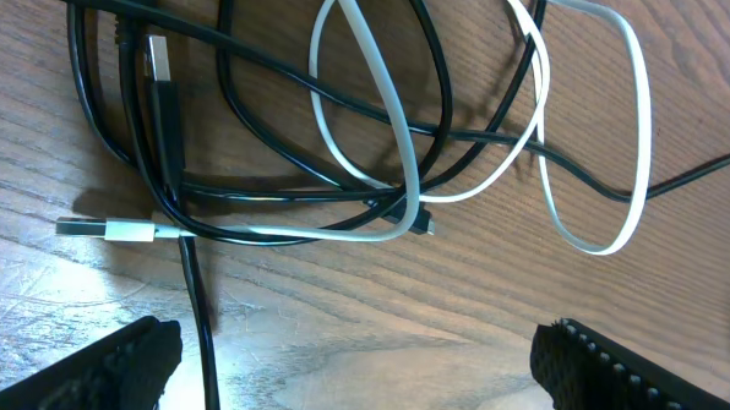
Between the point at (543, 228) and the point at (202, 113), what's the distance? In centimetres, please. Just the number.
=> 17.1
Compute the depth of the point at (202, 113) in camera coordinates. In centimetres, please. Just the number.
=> 13.6
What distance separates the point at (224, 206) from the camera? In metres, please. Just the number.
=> 0.144
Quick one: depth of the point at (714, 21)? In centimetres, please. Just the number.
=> 23.1
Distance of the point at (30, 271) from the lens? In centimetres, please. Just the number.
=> 12.4
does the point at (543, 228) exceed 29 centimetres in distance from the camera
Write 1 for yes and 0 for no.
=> 0
